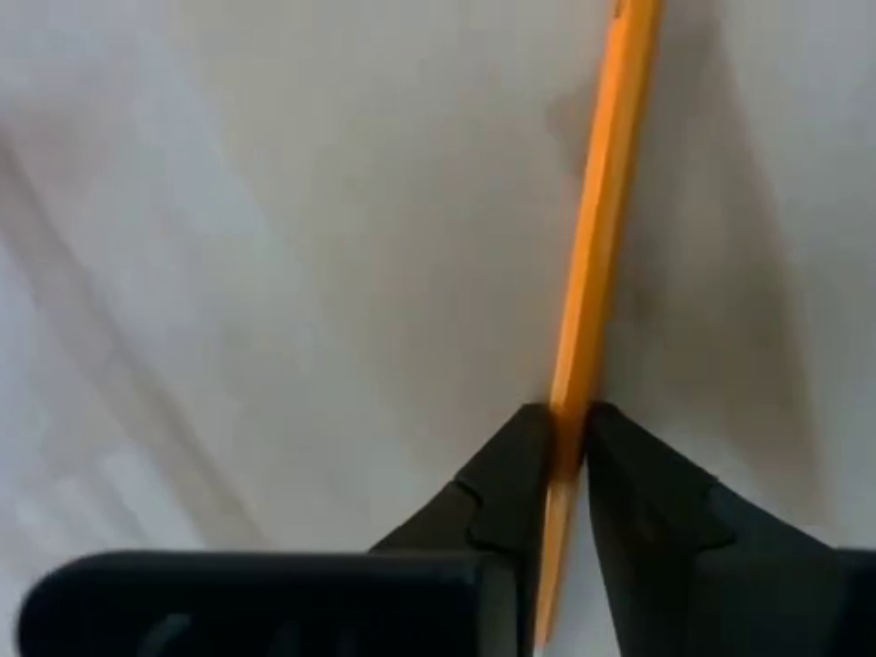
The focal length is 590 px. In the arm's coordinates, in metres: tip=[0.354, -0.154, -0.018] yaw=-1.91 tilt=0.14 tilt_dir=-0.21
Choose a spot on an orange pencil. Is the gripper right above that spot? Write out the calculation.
Orange pencil: pixel (632, 33)
Going straight down, the gripper lands at: (574, 436)
Offset right in the image: about 0.007 m
Offset up in the image: about 0.066 m
Image right, in the arm's axes = (cos(yaw), sin(yaw)) = (cos(-1.91), sin(-1.91)) = (-0.333, -0.943)
Image up, in the arm's axes = (-sin(yaw), cos(yaw)) = (0.943, -0.333)
Move = offset right * image right + offset up * image up = 0.007 * (-0.333, -0.943) + 0.066 * (0.943, -0.333) = (0.060, -0.029) m
New position = tip + move = (0.354, -0.154) + (0.060, -0.029) = (0.414, -0.183) m
Distance to move = sqrt(0.060^2 + (-0.029)^2) = 0.067 m
Lined up (within 0.02 m)? 0.067 >= 0.02, so no
